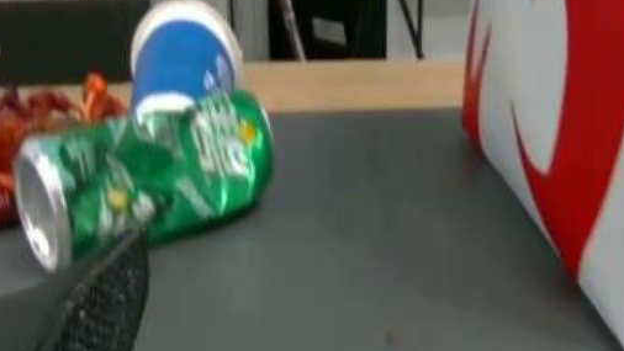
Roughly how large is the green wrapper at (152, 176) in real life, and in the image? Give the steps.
Real span ≈ 14.7 cm
Endpoints: (20, 210), (271, 147)
Apparent span = sqrt((271 - 20)^2 + (210 - 147)^2) = 259 px
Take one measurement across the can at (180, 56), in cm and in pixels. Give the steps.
Real span ≈ 8.8 cm
Endpoints: (131, 56), (242, 56)
Apparent span = 242 - 131 = 111 px
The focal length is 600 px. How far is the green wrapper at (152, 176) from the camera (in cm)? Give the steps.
Depth = focal length * real span / apparent span = 600 * 14.7 / 259 = 34.1 cm
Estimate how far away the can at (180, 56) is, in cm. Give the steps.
Depth = focal length * real span / apparent span = 600 * 8.8 / 111 = 47.6 cm
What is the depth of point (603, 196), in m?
0.253
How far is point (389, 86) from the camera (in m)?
0.683
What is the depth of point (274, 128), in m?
0.550
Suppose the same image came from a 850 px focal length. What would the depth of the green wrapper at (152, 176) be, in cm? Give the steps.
Depth = focal length * real span / apparent span = 850 * 14.7 / 259 = 48.2 cm
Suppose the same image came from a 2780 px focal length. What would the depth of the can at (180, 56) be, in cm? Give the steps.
Depth = focal length * real span / apparent span = 2780 * 8.8 / 111 = 220.4 cm
